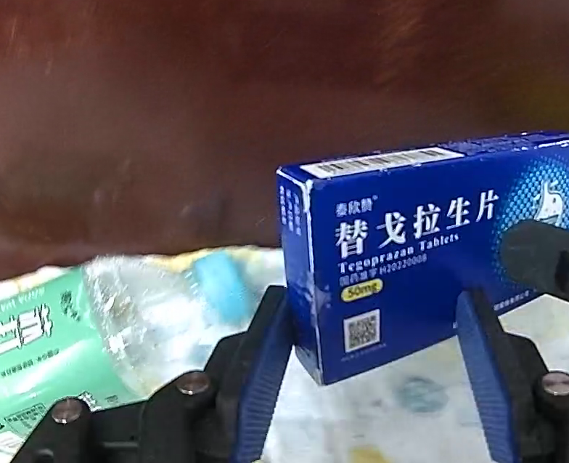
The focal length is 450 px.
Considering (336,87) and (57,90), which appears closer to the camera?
(57,90)

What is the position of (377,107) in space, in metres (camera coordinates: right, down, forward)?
(0.034, -0.047, 0.159)

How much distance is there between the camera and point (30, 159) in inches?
5.79

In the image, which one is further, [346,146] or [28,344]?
[346,146]

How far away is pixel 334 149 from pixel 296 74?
3.8 cm

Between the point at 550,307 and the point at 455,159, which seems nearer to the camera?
the point at 455,159

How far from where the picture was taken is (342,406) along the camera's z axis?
0.593 feet

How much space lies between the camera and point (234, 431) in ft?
0.24

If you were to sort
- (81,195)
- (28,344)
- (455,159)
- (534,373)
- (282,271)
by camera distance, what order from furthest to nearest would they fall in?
(282,271)
(81,195)
(28,344)
(455,159)
(534,373)

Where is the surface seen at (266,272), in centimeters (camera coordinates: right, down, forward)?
(-0.8, 1.8, 19.8)

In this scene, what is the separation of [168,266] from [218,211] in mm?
33

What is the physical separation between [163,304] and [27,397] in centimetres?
6.6

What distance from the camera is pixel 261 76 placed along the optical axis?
0.465ft

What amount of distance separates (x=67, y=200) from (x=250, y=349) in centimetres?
11.4

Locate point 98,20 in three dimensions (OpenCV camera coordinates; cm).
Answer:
(-6.0, -6.0, 11.6)

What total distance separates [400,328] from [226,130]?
93 mm

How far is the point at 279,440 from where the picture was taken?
0.565 feet

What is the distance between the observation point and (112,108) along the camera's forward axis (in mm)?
140

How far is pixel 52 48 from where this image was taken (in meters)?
0.12

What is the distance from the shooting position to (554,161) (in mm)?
110

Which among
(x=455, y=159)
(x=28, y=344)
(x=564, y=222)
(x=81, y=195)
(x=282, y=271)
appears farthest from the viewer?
(x=282, y=271)

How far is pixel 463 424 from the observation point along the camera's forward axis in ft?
0.57

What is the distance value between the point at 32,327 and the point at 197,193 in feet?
0.28
